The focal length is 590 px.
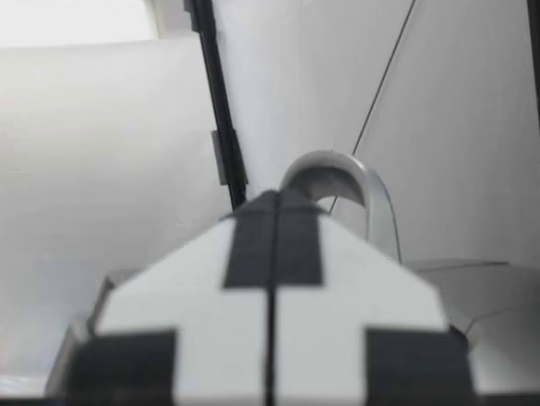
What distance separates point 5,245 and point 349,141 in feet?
1.878

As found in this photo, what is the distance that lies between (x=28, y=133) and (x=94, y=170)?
0.355ft

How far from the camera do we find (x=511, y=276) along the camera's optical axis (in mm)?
347

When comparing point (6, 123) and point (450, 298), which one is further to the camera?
point (6, 123)

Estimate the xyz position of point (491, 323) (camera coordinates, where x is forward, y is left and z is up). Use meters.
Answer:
(0.268, -0.101, -0.055)

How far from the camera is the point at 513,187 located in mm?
426

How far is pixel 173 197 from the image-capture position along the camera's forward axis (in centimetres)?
87.4

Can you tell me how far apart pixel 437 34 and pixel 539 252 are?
18.3 centimetres

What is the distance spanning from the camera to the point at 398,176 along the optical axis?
1.783 ft

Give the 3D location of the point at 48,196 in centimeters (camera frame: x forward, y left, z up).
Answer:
(87.2, 32.9, 1.0)

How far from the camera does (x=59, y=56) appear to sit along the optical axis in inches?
32.99

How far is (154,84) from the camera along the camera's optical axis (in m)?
0.847

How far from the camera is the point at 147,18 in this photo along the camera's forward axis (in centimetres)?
280.0

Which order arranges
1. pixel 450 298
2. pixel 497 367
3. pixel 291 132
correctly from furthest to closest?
pixel 291 132, pixel 450 298, pixel 497 367

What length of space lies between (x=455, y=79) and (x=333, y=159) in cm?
24.0

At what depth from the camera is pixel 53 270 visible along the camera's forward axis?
89.5cm

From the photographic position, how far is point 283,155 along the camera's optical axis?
0.723 m

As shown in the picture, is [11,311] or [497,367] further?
[11,311]

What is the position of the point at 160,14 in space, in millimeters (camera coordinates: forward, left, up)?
(2939, 547, 940)

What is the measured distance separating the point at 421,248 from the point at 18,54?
63.2cm

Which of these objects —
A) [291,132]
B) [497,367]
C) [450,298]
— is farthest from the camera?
[291,132]

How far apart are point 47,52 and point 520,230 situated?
2.248 feet

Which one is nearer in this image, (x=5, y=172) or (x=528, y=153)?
(x=528, y=153)
